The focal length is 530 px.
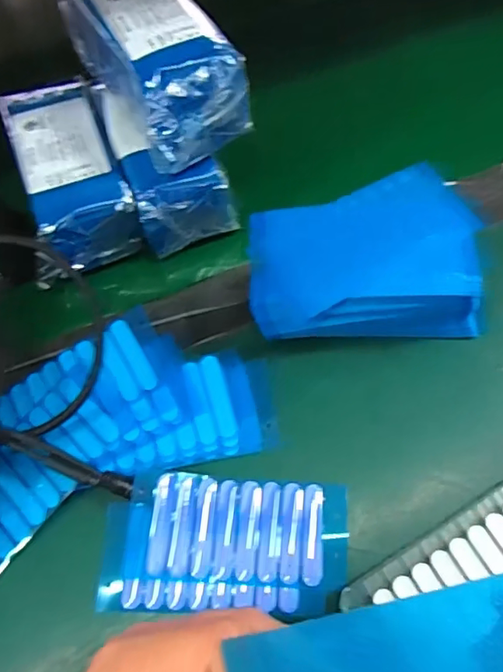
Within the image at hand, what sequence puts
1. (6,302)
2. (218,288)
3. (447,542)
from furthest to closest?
(218,288) > (6,302) > (447,542)

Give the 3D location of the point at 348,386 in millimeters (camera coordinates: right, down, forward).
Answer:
(61, 32, 335)

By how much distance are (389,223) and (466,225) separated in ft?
0.136

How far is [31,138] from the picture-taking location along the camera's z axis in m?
0.345

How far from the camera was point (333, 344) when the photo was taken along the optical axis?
1.125 ft

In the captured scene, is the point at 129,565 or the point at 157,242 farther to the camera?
the point at 157,242

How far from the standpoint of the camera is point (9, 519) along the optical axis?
30.5 centimetres

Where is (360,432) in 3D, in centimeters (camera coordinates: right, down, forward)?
(6.7, 5.9, 32.7)

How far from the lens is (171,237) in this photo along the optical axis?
0.358 m

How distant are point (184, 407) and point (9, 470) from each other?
105 mm

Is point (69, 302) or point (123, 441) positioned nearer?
point (123, 441)

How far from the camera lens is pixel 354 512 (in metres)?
0.312

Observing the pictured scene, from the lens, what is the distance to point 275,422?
322 mm

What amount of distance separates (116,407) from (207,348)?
0.211 ft

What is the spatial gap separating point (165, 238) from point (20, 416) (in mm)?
143

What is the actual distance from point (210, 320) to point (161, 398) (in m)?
0.062

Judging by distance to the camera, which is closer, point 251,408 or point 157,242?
point 251,408

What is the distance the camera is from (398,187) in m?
0.306

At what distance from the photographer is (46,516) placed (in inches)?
11.85

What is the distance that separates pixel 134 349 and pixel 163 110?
0.137 m

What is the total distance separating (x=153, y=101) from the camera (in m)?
0.282

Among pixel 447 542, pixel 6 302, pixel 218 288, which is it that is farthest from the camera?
pixel 218 288

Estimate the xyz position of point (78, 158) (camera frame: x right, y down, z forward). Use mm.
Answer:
(-109, -113, 339)
